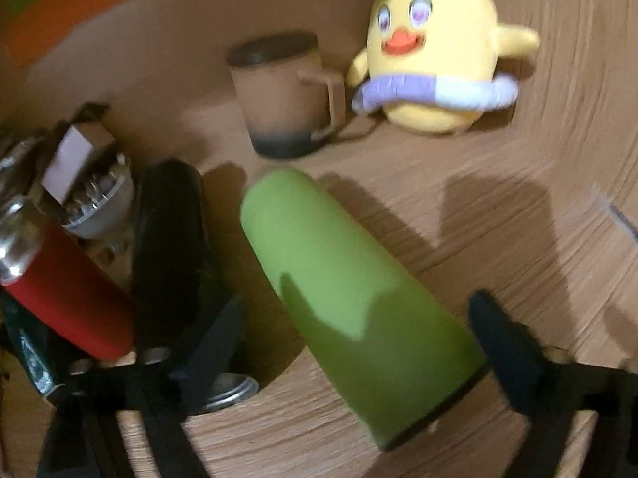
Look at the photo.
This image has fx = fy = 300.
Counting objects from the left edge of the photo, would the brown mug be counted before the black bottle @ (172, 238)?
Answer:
no
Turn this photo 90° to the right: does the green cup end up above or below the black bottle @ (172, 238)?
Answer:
below
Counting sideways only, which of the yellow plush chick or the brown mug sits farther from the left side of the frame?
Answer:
the yellow plush chick
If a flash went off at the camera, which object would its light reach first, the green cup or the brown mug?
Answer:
the green cup
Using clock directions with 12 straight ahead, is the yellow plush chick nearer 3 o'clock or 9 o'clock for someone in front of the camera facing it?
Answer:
9 o'clock
